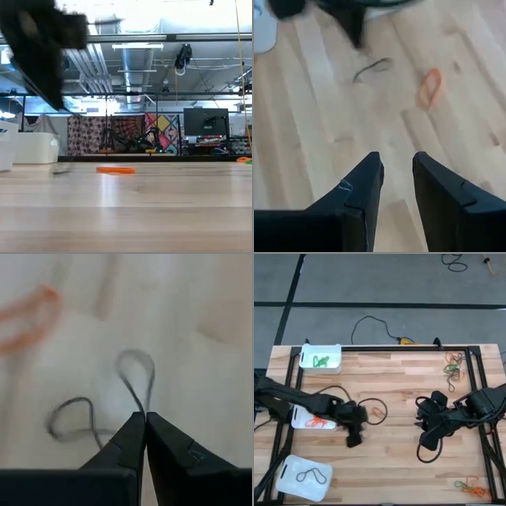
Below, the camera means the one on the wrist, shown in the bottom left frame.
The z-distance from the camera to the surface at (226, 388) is 21.5 cm.
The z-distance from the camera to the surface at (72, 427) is 18.3 cm.
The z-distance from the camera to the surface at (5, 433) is 17.2 cm.
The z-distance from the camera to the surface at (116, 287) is 20.4 cm.
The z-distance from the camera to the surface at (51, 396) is 18.2 cm.
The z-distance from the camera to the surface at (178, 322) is 21.2 cm.
